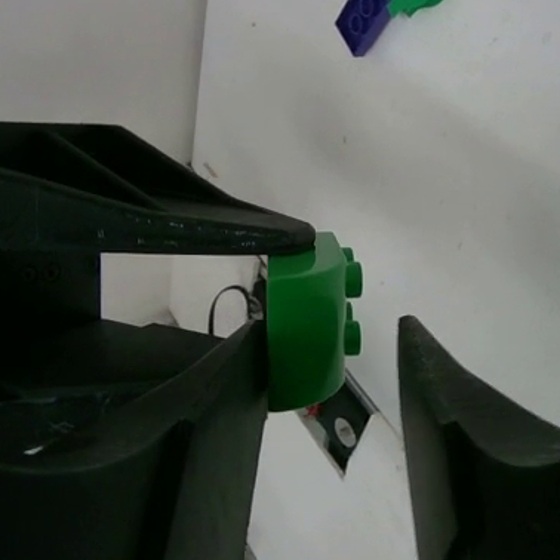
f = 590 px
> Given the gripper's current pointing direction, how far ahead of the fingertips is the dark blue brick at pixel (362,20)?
Close to 29 centimeters.
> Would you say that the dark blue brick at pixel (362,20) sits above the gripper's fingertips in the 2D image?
Yes.
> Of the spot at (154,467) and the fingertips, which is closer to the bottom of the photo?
The spot at (154,467) is nearer the bottom of the photo than the fingertips.
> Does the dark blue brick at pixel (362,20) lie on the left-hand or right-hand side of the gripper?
Looks like right.
